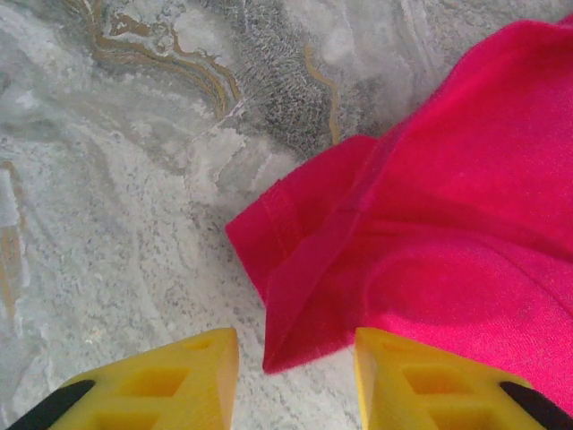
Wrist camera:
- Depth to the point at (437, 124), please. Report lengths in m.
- 0.126 m
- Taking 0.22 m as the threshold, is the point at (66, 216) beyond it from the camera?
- nope
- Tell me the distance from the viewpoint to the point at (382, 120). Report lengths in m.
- 0.139 m
